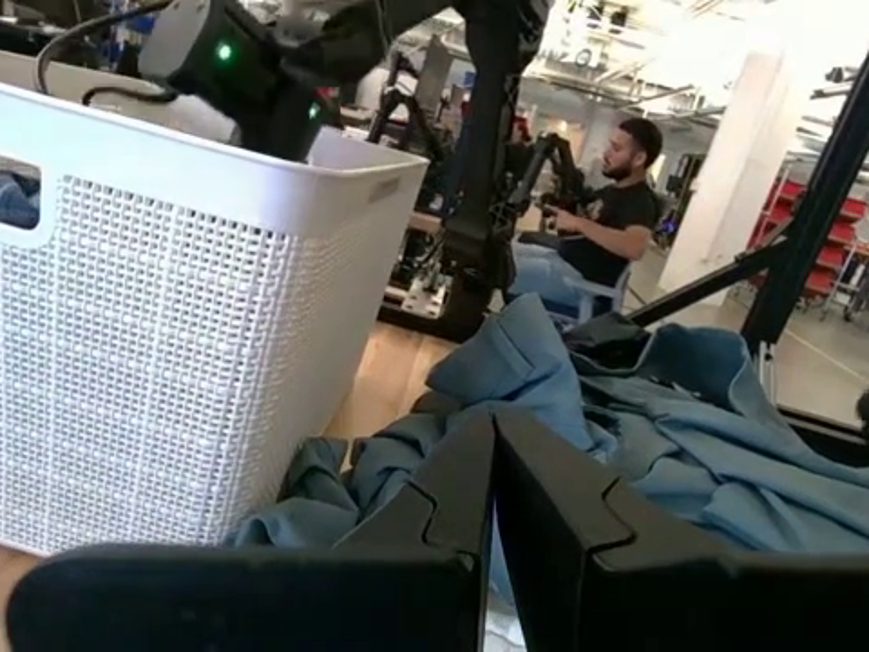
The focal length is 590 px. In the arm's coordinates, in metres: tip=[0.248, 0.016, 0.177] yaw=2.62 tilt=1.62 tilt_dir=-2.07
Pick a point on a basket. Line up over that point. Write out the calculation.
Basket: at (104, 355)
Going straight down, the gripper lands: below the picture
Gap right in the picture ≈ -0.125 m
Gap up in the picture ≈ 0.109 m
Picture right, in the arm's axes = (cos(yaw), sin(yaw)) = (cos(2.62), sin(2.62)) = (-0.867, 0.498)
Picture up, in the arm's axes = (-sin(yaw), cos(yaw)) = (-0.498, -0.867)
Move = gap right × picture right + gap up × picture up = -0.125 × (-0.867, 0.498) + 0.109 × (-0.498, -0.867) = (0.054, -0.157) m
Goal = tip + move = (0.248, 0.016) + (0.054, -0.157) = (0.302, -0.141) m
Distance to move = √(0.054² + (-0.157)²) = 0.166 m
Lined up before moving (within 0.02 m)? 0.166 ≥ 0.02, so no
